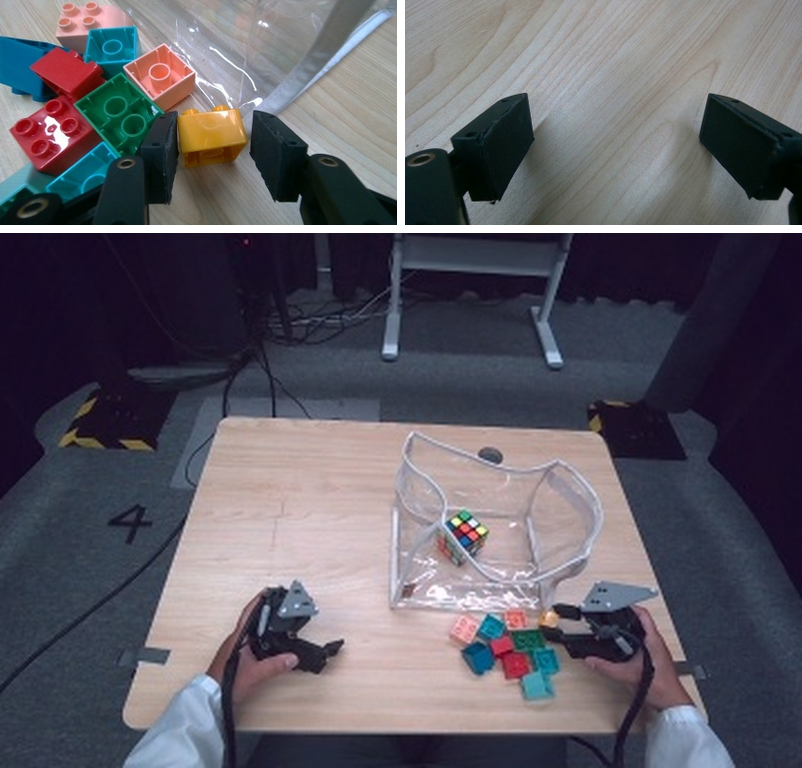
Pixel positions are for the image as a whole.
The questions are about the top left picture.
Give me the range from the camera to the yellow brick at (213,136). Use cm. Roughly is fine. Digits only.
9
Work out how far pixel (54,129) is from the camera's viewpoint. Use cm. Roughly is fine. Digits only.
11
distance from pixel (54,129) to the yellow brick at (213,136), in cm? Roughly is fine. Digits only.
9
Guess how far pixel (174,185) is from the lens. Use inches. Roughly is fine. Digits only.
5
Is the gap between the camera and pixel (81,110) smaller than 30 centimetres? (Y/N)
Y
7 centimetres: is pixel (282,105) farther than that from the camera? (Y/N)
Y
